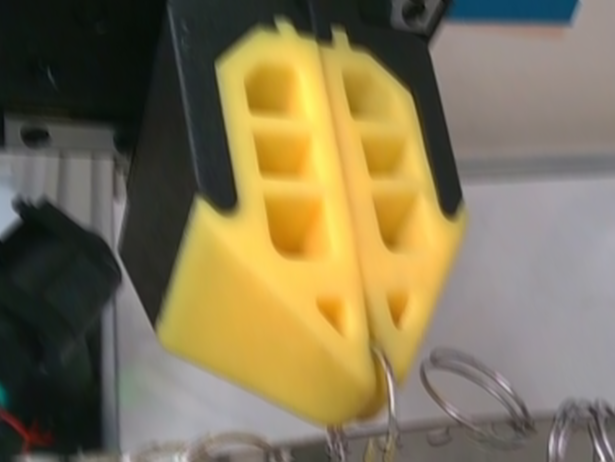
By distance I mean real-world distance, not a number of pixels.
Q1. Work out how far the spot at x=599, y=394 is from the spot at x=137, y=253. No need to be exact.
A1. 47 centimeters

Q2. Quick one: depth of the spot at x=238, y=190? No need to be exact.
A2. 9 centimeters

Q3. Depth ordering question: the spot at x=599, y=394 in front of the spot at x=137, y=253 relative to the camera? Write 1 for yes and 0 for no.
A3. 0

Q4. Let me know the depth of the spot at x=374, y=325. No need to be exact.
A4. 10 centimeters

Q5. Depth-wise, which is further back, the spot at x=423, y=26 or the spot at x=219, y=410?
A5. the spot at x=219, y=410

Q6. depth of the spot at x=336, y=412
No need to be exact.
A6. 10 centimeters

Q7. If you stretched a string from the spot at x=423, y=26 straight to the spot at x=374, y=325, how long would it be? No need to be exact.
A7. 9 centimeters

